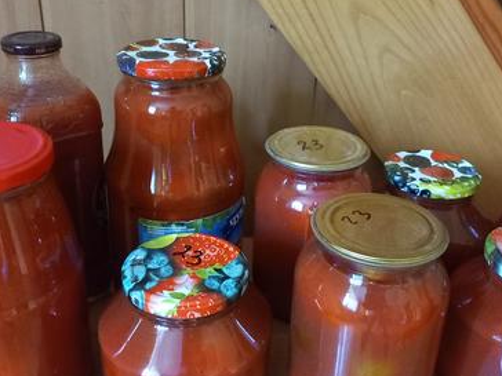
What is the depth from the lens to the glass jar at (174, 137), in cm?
52.6
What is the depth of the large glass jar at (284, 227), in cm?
54.4
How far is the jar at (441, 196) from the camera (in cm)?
59.0
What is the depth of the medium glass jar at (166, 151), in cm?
52.6
